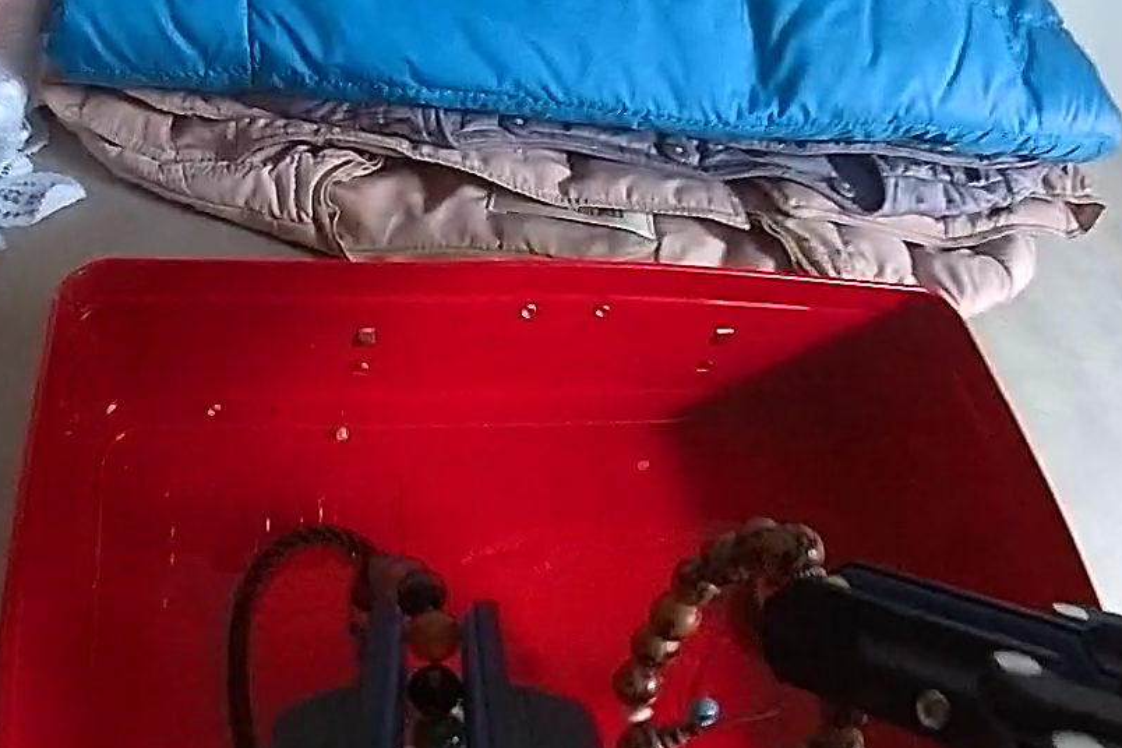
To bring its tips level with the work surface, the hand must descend 0.08 metres.
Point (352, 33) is 0.07 metres above the work surface.
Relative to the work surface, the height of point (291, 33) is 0.06 metres.
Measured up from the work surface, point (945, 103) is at 0.08 metres.
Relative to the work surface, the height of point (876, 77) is 0.08 metres.
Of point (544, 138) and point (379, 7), point (544, 138) is lower.
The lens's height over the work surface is 0.20 metres.
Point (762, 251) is 0.02 metres above the work surface.
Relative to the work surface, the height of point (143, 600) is 0.00 metres.
